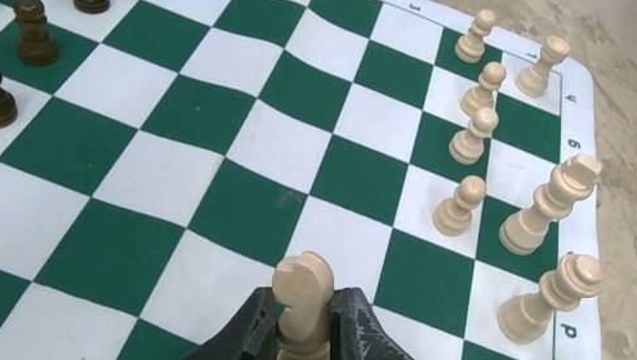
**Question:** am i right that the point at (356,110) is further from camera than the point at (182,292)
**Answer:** yes

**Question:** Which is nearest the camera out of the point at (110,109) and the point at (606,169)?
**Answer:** the point at (110,109)

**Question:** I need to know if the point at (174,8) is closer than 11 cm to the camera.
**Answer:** no

